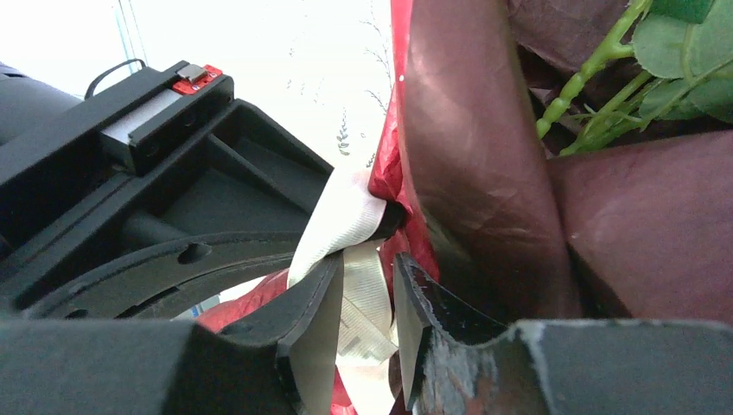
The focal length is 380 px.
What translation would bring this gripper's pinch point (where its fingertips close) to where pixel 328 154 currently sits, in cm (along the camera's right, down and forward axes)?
(-2.7, -5.8, 10.6)

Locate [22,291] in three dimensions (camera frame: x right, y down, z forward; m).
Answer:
(-0.083, 0.019, 0.089)

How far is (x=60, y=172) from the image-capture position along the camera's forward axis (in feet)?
0.34

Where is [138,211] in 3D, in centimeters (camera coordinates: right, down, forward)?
(-7.2, 0.0, 11.6)

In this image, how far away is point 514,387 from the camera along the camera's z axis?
0.114ft

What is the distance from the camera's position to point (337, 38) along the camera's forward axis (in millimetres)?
247

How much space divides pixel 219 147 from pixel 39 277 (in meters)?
0.07

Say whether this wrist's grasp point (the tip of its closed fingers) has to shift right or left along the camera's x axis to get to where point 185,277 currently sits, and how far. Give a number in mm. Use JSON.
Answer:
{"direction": "left", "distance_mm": 60}

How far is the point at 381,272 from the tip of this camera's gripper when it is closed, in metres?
0.008

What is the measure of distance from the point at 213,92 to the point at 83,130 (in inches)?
1.79

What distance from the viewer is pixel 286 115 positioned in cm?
28.5

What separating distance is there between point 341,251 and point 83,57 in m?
0.73

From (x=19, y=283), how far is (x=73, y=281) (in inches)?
0.41

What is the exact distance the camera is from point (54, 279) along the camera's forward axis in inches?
3.75

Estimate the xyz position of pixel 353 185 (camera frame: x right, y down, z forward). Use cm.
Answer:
(-0.6, -1.1, 15.0)

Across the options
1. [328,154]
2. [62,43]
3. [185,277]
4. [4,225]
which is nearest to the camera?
[4,225]

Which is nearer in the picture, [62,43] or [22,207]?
[22,207]

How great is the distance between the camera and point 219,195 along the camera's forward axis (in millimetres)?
139

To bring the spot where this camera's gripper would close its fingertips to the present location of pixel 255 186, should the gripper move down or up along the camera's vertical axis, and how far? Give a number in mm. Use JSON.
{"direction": "up", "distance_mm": 28}

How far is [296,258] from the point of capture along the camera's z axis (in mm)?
135

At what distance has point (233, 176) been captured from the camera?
0.14m

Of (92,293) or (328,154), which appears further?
(328,154)

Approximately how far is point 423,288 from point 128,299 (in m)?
0.09

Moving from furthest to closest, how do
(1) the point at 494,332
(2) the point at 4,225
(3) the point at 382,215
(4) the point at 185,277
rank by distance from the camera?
(3) the point at 382,215, (4) the point at 185,277, (2) the point at 4,225, (1) the point at 494,332

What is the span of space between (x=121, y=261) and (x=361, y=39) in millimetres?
190

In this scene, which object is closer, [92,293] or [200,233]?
[92,293]

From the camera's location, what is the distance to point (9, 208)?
9.4 centimetres
